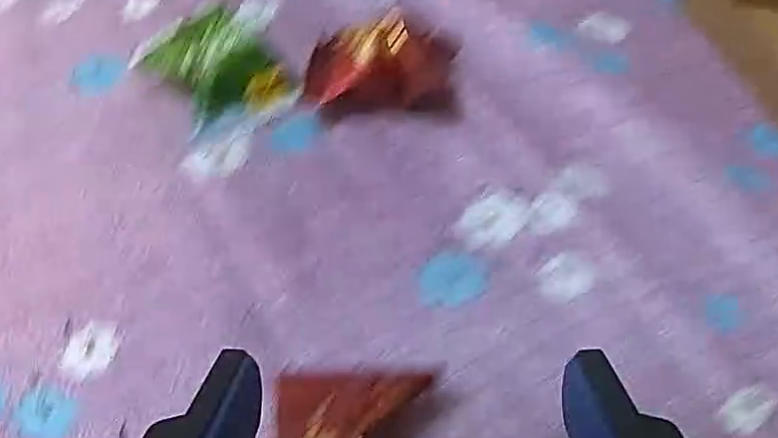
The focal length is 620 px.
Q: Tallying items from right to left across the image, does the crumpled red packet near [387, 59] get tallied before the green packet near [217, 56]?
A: yes
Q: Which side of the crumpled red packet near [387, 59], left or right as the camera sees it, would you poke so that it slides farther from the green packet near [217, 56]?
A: left
